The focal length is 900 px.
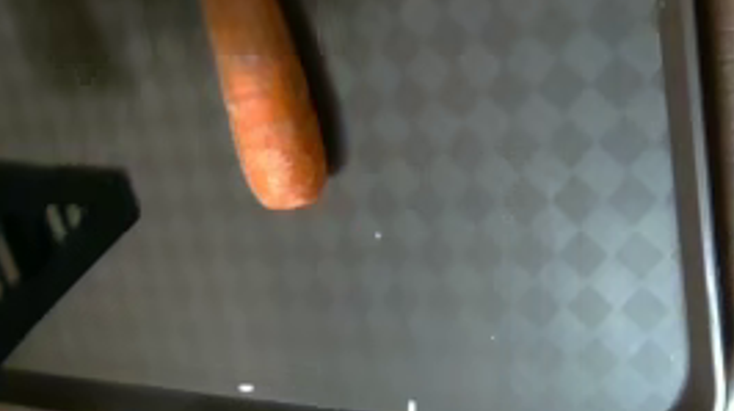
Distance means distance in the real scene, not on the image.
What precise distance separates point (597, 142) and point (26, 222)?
0.156 meters

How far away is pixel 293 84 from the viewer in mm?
304

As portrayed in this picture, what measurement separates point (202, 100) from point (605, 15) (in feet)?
0.524

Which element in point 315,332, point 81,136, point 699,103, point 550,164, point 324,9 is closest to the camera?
point 699,103

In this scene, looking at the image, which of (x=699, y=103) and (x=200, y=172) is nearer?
(x=699, y=103)

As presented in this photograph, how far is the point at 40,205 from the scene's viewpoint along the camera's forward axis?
22.8cm

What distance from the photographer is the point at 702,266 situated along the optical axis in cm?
25.0

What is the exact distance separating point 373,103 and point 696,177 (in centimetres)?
11.0

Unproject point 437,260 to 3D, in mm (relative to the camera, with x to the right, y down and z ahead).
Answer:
(25, 19, 306)

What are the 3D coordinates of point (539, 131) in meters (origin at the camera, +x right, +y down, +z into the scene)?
(0.054, -0.023, 0.271)

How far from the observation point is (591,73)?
0.256 m

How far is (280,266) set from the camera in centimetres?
34.7

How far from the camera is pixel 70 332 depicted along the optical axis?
431 mm

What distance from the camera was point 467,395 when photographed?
0.315 m

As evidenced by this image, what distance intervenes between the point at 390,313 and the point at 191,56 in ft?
0.391

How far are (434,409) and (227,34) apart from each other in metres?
0.149

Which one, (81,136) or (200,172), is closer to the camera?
(200,172)

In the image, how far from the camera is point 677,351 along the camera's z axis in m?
0.266

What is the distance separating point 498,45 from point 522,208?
0.052m

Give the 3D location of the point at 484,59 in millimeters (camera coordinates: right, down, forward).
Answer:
(37, -45, 275)

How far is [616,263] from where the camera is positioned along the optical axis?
10.60 inches

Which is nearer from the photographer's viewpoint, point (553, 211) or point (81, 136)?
point (553, 211)

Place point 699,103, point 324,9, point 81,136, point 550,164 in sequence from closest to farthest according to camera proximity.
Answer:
point 699,103 → point 550,164 → point 324,9 → point 81,136
